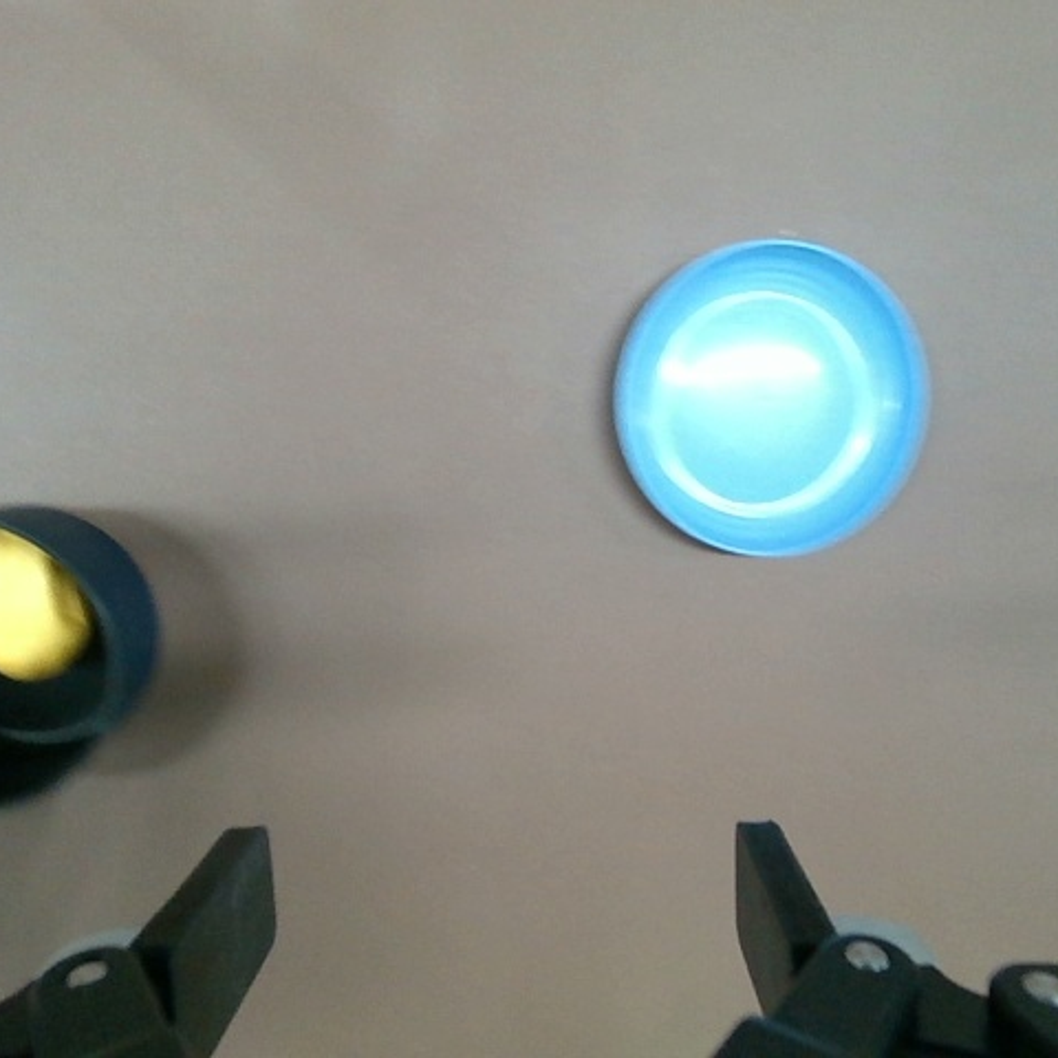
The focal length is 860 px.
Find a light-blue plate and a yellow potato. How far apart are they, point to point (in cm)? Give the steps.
Light-blue plate: pixel (772, 373), depth ≈ 55.0 cm
Yellow potato: pixel (23, 607), depth ≈ 48.4 cm
Difference in the image plane ≈ 46.7 cm
Depth difference = 55.0 - 48.4 = 6.6 cm
Straight-line distance = √(difference in the image plane² + depth difference²) = √(46.7² + 6.6²) = 47.2 cm
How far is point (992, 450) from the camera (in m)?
0.575
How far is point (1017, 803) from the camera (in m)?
0.614
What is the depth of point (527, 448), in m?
0.550
